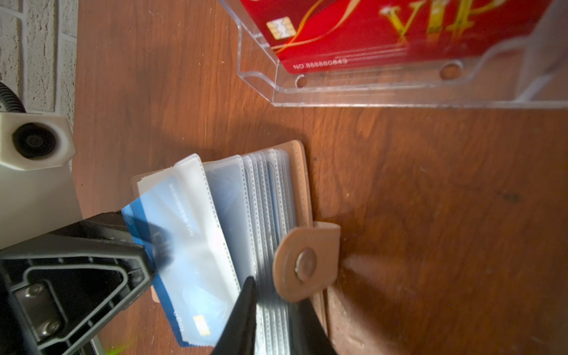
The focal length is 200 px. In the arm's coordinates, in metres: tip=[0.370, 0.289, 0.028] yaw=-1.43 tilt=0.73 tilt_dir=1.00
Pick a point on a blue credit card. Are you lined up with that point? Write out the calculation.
Blue credit card: at (137, 216)
Where the gripper would land if it went straight down: (275, 288)
Error right in the image ≈ -0.089 m
Error up in the image ≈ 0.025 m
Image right, in the arm's axes = (cos(yaw), sin(yaw)) = (cos(-1.43), sin(-1.43)) = (0.140, -0.990)
Image up, in the arm's axes = (-sin(yaw), cos(yaw)) = (0.990, 0.140)
Move = error right × image right + error up × image up = -0.089 × (0.140, -0.990) + 0.025 × (0.990, 0.140) = (0.012, 0.092) m
Target = tip + move = (0.370, 0.289) + (0.012, 0.092) = (0.382, 0.381) m
Distance to move = √(0.012² + 0.092²) = 0.093 m
Lined up (within 0.02 m)? 0.093 ≥ 0.02, so no
